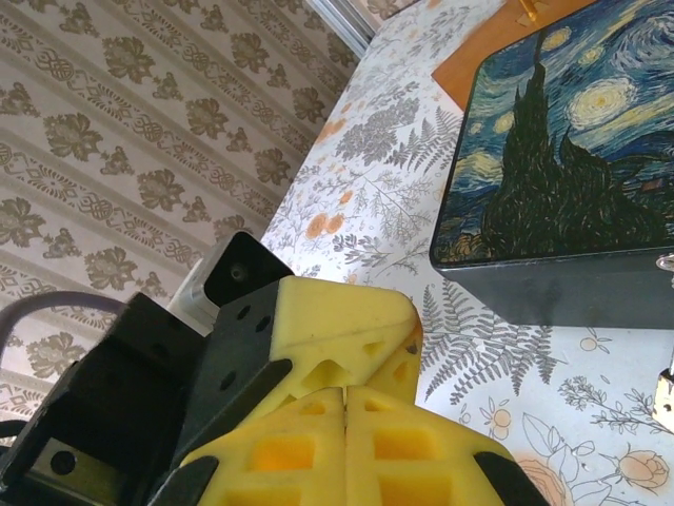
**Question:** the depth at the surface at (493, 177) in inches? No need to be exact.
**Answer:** Maybe 9 inches.

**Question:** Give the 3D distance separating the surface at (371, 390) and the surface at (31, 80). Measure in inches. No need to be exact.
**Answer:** About 26 inches.

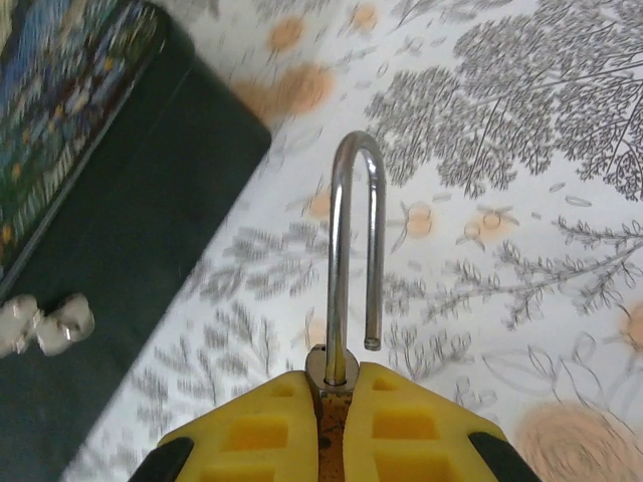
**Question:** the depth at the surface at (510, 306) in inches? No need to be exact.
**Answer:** Maybe 6 inches.

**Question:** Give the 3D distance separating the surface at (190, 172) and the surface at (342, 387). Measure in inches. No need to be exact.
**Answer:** About 5 inches.

